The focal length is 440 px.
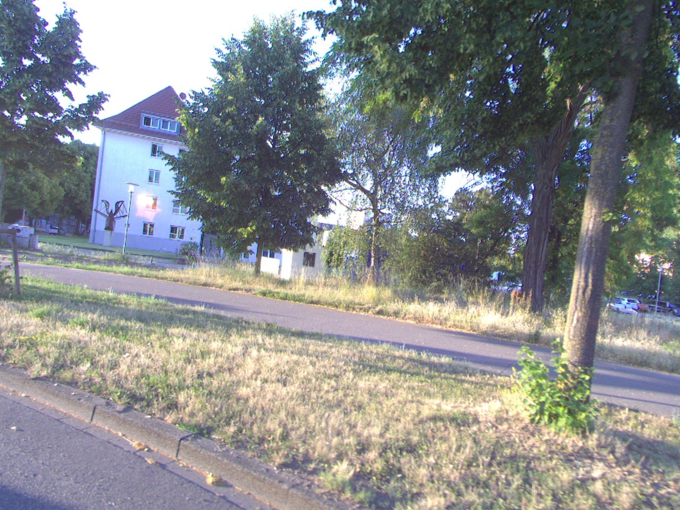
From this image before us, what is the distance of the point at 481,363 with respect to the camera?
24.2 ft

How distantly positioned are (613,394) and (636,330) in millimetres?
7892

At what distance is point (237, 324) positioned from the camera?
342 inches

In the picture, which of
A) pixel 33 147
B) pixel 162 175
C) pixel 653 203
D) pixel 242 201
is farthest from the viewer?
pixel 162 175

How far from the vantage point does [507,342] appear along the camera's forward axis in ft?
32.0

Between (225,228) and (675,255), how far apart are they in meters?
83.2

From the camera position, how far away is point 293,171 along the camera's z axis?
1813 cm

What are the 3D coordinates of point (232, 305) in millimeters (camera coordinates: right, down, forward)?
(-2706, 1241, 11201)

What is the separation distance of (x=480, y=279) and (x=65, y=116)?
1880 centimetres

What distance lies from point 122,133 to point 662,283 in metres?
64.4

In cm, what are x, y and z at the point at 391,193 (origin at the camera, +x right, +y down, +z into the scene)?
(218, -247, 1831)

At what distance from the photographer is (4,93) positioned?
26.8 ft

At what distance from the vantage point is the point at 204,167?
1490 cm

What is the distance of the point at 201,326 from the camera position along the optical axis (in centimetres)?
808

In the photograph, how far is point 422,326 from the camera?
11.1m

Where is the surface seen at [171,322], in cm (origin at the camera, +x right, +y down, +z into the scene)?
(-309, 121, 820)

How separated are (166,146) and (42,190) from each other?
20.2 metres

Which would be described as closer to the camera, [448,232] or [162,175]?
[448,232]

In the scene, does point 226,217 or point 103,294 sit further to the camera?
point 226,217

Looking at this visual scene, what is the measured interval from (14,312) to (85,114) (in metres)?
3.78

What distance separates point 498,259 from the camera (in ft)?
82.1

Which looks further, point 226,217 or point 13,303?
point 226,217

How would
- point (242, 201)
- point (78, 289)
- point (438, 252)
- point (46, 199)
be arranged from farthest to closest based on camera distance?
1. point (46, 199)
2. point (438, 252)
3. point (242, 201)
4. point (78, 289)
